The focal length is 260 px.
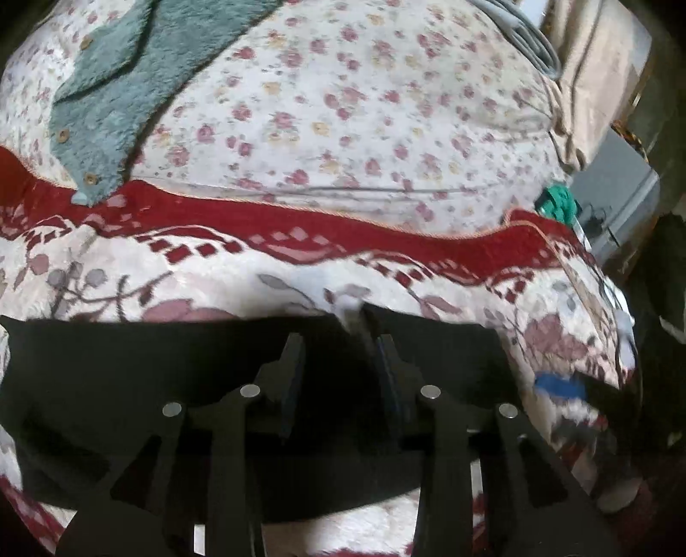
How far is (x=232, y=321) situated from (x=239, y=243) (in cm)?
12.9

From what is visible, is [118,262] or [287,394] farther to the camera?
[118,262]

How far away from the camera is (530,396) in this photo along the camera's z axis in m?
0.275

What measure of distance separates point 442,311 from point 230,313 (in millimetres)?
248

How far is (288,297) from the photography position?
25.5 cm

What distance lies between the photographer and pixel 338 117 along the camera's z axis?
1.153 feet

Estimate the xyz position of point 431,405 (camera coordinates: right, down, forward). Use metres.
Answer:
(0.028, 0.039, 0.071)

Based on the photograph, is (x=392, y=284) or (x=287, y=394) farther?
(x=392, y=284)

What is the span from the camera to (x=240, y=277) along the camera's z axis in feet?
0.827

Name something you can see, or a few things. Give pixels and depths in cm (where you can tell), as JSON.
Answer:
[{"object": "green cloth", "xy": [558, 204], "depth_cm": 51.1}, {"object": "floral sheet", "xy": [365, 107], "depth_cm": 36.1}, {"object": "teal fleece garment", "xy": [129, 86]}, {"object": "black pants", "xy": [129, 386]}]

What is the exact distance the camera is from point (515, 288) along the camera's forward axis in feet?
1.417

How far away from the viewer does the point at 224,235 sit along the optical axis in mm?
289

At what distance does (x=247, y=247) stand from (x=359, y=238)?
16.5cm

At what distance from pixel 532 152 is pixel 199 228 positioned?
0.729 metres

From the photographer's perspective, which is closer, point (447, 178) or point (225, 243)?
point (225, 243)

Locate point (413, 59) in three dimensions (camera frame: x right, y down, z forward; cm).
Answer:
(13.1, -39.3, 33.2)

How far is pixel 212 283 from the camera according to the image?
233 millimetres

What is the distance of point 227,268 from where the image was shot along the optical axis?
0.831ft
